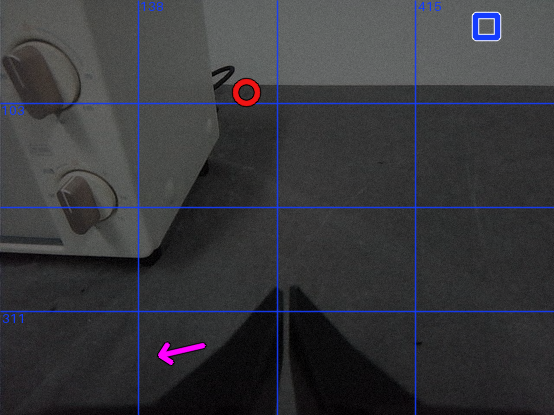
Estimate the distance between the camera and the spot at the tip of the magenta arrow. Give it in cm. 24.1
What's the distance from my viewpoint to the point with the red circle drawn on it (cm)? 66.3
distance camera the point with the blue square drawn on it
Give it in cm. 60.8
